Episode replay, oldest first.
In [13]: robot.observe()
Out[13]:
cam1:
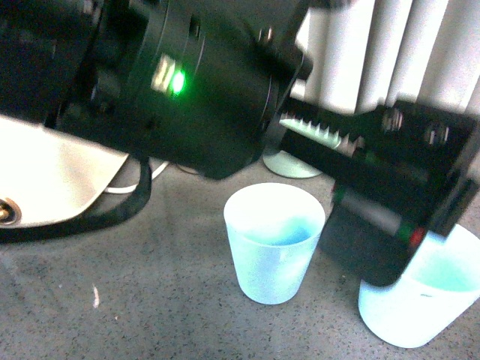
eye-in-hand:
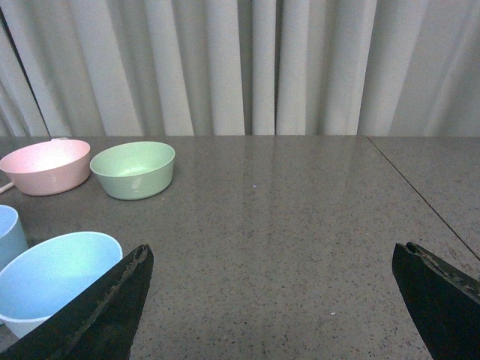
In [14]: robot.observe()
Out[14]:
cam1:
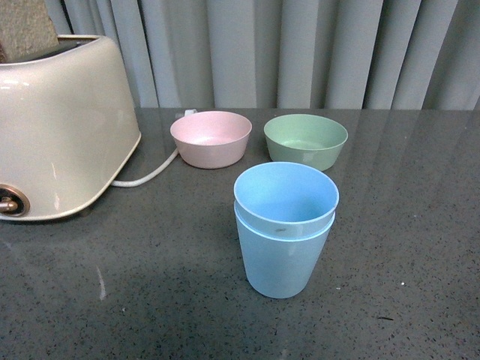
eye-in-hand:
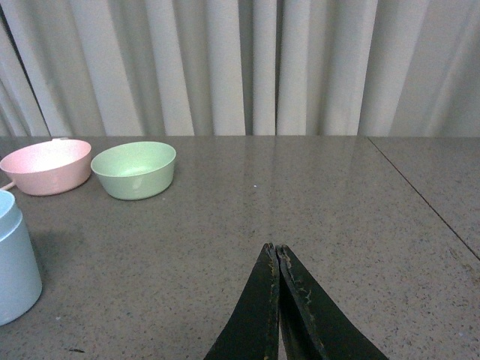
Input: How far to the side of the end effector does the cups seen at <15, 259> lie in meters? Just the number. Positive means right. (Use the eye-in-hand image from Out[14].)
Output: -0.188
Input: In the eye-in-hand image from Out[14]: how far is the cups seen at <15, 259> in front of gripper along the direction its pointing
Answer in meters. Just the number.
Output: 0.098
